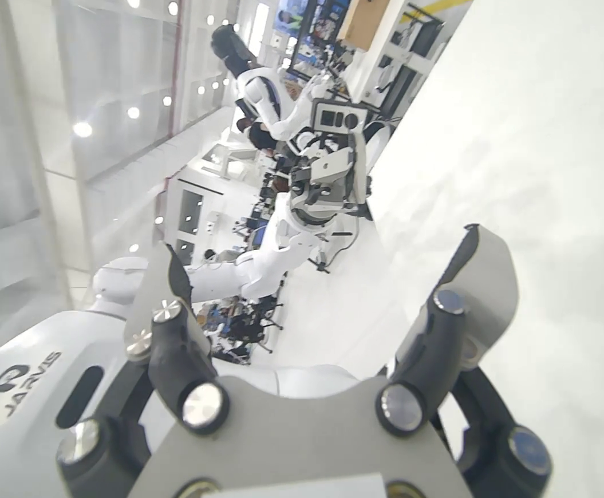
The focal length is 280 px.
The camera sees the spot at (x=118, y=96) at a depth of 4.341 m.
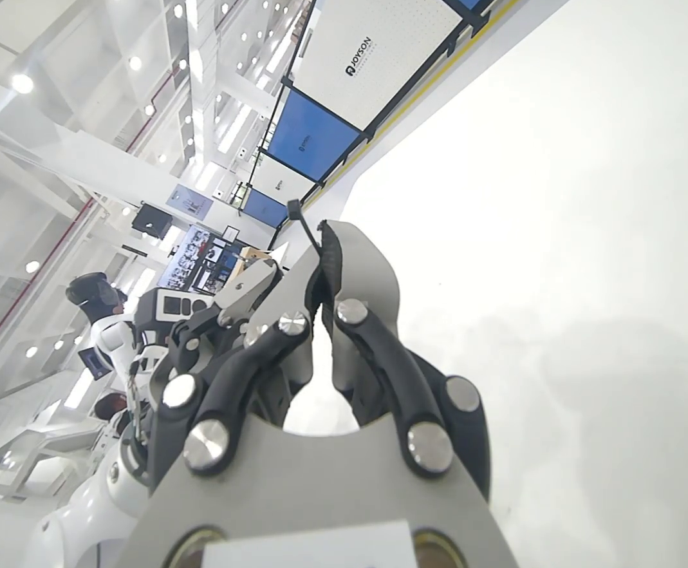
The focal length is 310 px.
The camera sees the spot at (x=620, y=215) at a depth of 0.173 m.
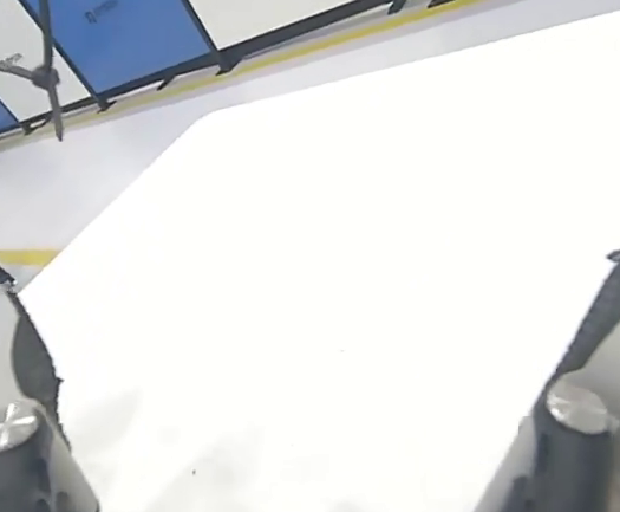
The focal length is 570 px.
The camera sees the spot at (x=286, y=422) at a depth of 0.248 m.
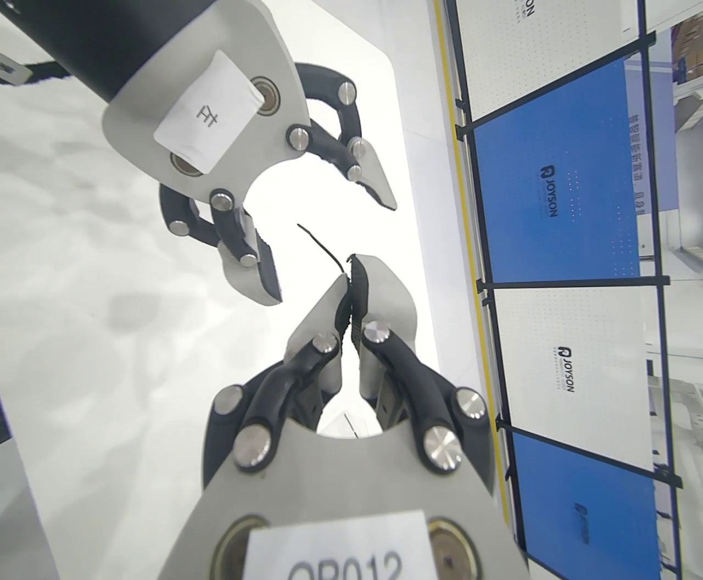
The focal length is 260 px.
The camera sees the spot at (x=476, y=222) at a depth of 2.227 m.
